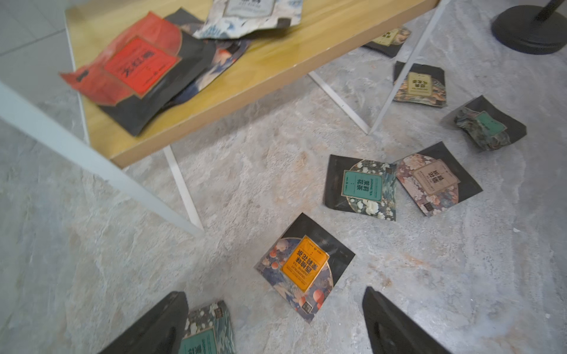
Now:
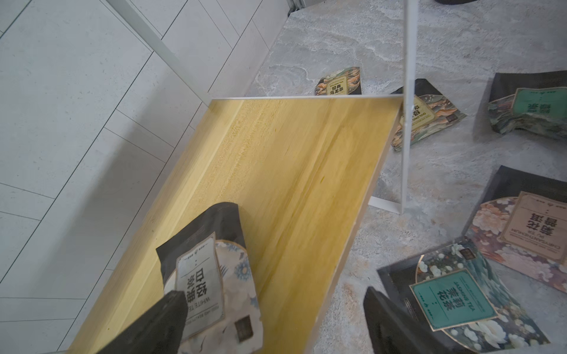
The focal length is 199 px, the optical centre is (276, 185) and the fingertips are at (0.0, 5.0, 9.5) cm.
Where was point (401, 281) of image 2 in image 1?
[341, 166]
